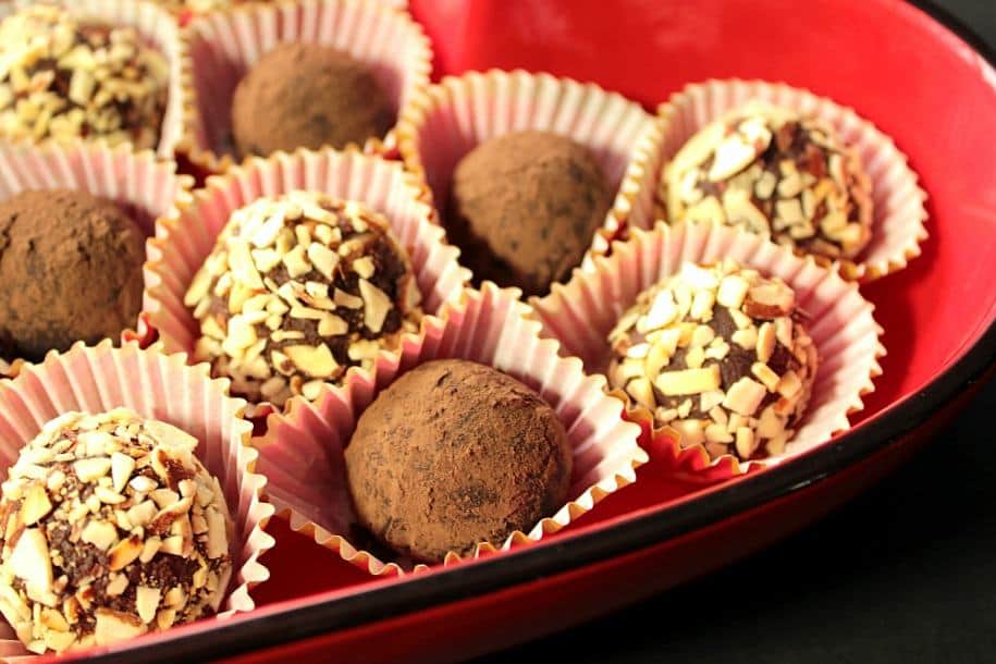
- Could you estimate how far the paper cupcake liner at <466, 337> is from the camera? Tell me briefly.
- Approximately 20.4 cm.
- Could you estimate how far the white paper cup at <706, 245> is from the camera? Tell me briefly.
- Approximately 21.4 cm.
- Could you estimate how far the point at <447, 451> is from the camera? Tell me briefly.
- Approximately 18.3 cm.
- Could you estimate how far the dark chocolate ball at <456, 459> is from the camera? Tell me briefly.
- Approximately 18.2 cm.
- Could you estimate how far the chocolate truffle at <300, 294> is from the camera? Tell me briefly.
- Approximately 19.6 cm.
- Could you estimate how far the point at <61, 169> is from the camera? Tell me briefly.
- Approximately 22.0 cm.
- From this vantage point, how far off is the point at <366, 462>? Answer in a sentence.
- I'd estimate 18.8 cm.
